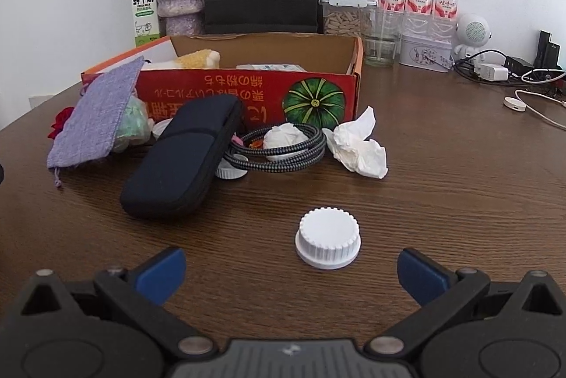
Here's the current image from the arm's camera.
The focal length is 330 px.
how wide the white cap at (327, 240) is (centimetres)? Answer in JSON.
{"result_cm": 4.0}

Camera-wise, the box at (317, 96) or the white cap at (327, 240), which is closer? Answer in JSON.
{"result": "white cap"}

